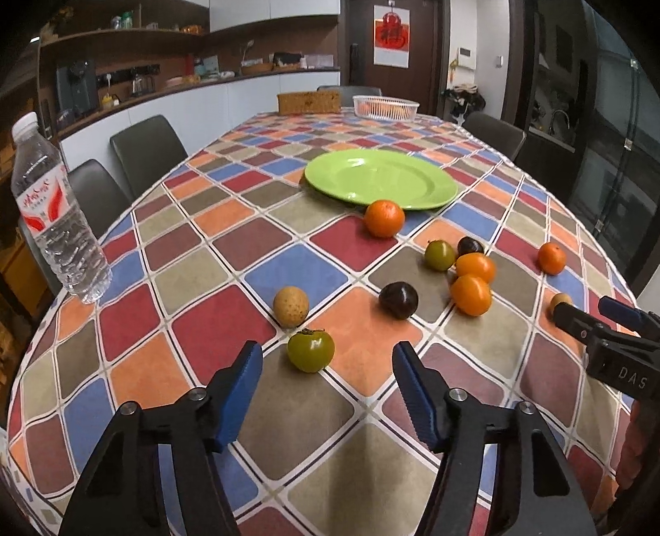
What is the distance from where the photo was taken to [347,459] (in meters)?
0.117

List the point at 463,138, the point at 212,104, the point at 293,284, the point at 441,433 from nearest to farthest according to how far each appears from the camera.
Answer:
the point at 441,433 < the point at 293,284 < the point at 463,138 < the point at 212,104

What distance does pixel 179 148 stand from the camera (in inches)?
36.62

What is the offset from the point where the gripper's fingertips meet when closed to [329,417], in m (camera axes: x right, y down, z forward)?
(0.002, 0.047, 0.005)

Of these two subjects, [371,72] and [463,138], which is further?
[371,72]

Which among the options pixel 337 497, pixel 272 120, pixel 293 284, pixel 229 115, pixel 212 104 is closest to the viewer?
pixel 337 497

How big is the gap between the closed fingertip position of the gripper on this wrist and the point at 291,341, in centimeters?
3.0

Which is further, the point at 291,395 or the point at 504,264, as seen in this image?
the point at 504,264

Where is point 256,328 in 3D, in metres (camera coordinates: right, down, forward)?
(-0.053, 0.036, 0.181)

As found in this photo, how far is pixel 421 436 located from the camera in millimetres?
70

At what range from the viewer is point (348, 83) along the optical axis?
1.855m

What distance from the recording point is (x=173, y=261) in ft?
0.778

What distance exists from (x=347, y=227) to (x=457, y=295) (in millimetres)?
139

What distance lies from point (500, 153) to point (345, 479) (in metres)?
0.878

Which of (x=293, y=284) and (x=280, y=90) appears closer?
(x=293, y=284)

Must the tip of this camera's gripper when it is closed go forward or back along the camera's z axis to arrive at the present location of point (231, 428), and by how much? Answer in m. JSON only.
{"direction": "back", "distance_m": 0.059}

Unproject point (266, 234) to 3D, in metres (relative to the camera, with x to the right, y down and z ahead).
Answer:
(-0.066, -0.049, 0.264)

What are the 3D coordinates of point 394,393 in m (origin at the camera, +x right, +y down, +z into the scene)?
(0.042, 0.071, 0.145)

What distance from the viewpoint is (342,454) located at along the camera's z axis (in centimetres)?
11.9

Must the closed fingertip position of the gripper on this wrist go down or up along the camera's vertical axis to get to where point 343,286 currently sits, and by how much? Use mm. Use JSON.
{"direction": "up", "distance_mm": 29}

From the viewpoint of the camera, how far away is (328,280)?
216 mm

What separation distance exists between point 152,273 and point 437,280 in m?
0.288

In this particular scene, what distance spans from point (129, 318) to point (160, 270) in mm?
65

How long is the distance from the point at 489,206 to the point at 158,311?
0.445m

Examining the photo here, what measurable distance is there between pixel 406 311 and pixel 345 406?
7.9 centimetres

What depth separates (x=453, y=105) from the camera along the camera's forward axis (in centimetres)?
169.4

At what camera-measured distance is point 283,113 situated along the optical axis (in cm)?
86.3
